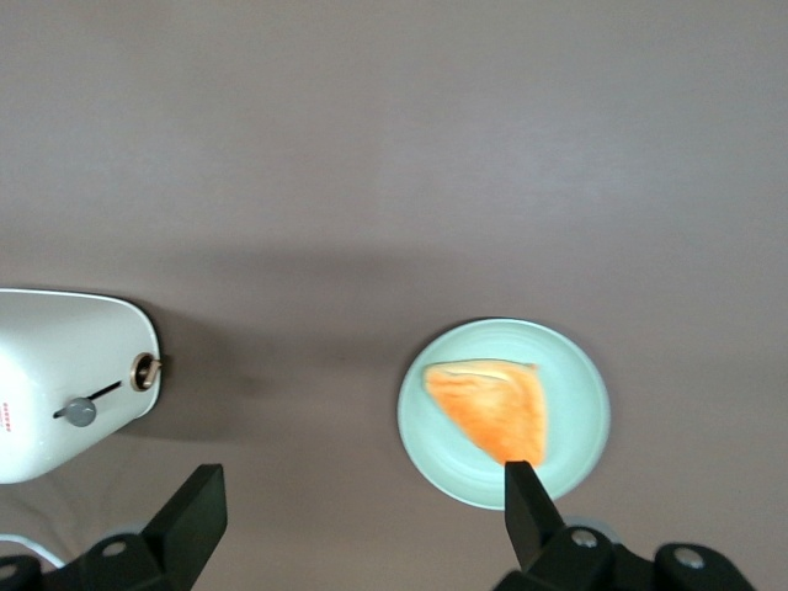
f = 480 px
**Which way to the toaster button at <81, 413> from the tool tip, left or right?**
left

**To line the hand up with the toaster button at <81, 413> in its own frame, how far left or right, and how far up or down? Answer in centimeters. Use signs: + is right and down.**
-24.5, 6.8

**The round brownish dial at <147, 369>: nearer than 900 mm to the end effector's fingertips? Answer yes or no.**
yes

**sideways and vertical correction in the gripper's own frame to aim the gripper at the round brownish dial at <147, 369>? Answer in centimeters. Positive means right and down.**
-24.6, 6.2

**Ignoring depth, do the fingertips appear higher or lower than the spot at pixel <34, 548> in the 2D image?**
higher

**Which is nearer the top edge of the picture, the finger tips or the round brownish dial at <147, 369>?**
the round brownish dial at <147, 369>

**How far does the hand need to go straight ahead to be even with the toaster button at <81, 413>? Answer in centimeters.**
21.2

